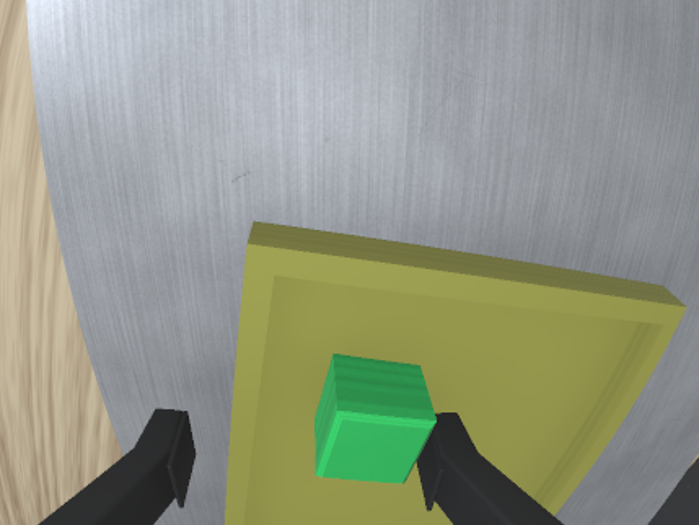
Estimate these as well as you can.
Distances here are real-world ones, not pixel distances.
I want to know how far point (281, 398) is from point (610, 465). Roughly is fine.
Answer: 15cm
Give me the depth of the tray seen at (471, 366). Roughly is fine.
Answer: 13cm
What is the true 3D distance from the block seen at (372, 419) to point (121, 413)? Roughly is fine.
Answer: 9cm
For the log: distance between the tray seen at (471, 366) and point (641, 441)? Roughly is fine.
Answer: 11cm
How far is the block seen at (372, 419) from where the picture was taken? Roughly is fine.
Answer: 11cm
please estimate depth for point (610, 465)
Roughly is fine.
Answer: 17cm
